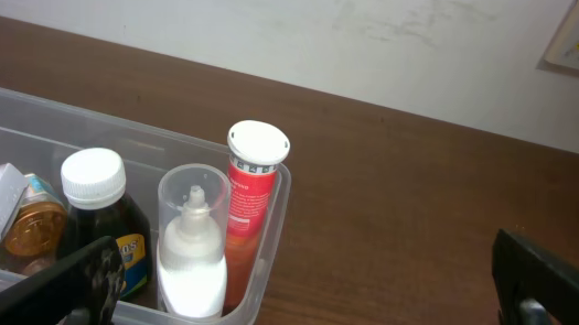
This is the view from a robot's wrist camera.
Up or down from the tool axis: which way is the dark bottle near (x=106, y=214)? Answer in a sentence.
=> Move the gripper down.
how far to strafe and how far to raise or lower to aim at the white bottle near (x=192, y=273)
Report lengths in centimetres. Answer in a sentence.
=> Move 4.7 cm left and 6.1 cm down.
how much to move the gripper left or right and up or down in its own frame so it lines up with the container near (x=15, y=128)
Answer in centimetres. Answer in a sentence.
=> The gripper should go 21.3 cm left and 4.3 cm down.
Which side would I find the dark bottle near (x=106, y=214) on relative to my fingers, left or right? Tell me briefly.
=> Left, no doubt.
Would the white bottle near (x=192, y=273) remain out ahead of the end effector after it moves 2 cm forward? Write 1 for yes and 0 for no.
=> 1
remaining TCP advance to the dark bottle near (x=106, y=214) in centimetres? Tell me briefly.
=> 8.8 cm forward.
